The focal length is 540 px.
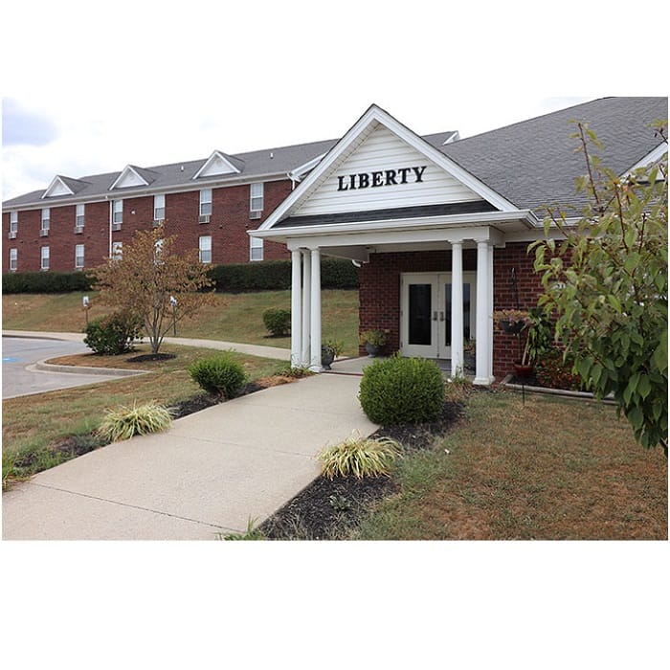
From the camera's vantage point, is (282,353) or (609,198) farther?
(282,353)

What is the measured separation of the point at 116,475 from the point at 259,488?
1.44 m

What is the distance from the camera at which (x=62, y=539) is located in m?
3.87

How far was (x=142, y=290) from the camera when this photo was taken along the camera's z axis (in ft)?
45.2

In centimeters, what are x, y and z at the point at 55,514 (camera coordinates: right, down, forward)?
(-220, 141, 424)

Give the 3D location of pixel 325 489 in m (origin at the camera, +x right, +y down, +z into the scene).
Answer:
(-0.08, 1.36, 4.72)

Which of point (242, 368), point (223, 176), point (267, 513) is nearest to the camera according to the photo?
point (267, 513)

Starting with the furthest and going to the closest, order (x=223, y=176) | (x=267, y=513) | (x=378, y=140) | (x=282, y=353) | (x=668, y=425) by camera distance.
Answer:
(x=223, y=176)
(x=282, y=353)
(x=378, y=140)
(x=267, y=513)
(x=668, y=425)

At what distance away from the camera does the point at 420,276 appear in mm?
12727

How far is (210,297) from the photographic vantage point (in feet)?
45.6

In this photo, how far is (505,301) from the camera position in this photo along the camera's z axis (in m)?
10.6

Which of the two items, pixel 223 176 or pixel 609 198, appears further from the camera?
pixel 223 176

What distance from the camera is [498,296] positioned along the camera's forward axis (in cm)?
1066

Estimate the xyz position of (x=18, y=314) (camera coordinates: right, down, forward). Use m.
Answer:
(-17.40, -1.13, 29.58)

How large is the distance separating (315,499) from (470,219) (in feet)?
20.3

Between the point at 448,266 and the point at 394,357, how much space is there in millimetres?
5613

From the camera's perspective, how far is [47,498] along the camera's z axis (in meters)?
4.55

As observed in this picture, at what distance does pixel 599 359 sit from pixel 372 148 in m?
8.40

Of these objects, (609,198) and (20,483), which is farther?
(20,483)

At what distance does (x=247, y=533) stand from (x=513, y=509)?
2113mm

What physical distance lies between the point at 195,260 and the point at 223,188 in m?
15.2

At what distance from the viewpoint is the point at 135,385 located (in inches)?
411

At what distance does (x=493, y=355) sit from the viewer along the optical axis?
35.3 feet
